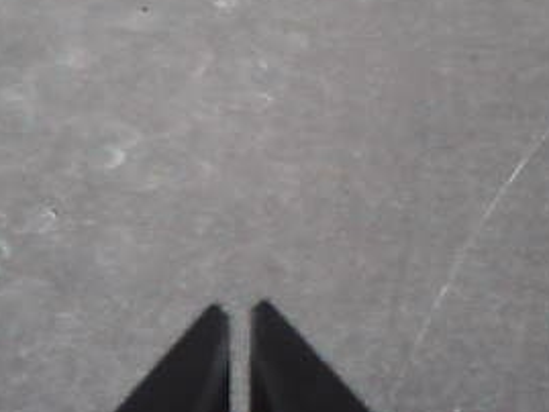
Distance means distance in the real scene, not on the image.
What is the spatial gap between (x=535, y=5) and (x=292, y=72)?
0.138 metres

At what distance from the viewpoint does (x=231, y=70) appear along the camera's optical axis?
1.308 feet

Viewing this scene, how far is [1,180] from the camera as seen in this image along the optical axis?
1.094 ft

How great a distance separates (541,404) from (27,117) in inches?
8.65

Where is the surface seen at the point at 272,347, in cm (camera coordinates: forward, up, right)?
(10.8, -1.6, 0.0)

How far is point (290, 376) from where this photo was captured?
3.99 inches

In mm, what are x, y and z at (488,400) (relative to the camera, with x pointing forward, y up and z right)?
(265, -53, 59)

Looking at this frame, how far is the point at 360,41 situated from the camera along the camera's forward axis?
0.421 m

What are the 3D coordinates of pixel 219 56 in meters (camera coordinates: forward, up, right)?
(0.408, 0.067, -0.025)

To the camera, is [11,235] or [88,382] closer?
[88,382]

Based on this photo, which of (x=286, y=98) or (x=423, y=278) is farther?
(x=286, y=98)

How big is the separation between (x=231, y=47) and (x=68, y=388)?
0.198 meters

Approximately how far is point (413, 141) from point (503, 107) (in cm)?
4.7

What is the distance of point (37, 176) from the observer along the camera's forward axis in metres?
0.336

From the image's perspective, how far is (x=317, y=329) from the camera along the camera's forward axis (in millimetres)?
283

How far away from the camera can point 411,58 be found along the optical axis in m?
0.410

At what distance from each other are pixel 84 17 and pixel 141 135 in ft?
0.345

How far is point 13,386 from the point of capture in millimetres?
263

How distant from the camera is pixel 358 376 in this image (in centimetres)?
27.0

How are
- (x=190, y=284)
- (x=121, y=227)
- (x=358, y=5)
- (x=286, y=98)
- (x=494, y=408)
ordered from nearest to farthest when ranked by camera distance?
1. (x=494, y=408)
2. (x=190, y=284)
3. (x=121, y=227)
4. (x=286, y=98)
5. (x=358, y=5)

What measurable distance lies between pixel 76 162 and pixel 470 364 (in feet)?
0.526

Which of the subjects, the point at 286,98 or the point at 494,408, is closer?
the point at 494,408

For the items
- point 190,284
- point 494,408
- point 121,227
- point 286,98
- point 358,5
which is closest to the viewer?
point 494,408
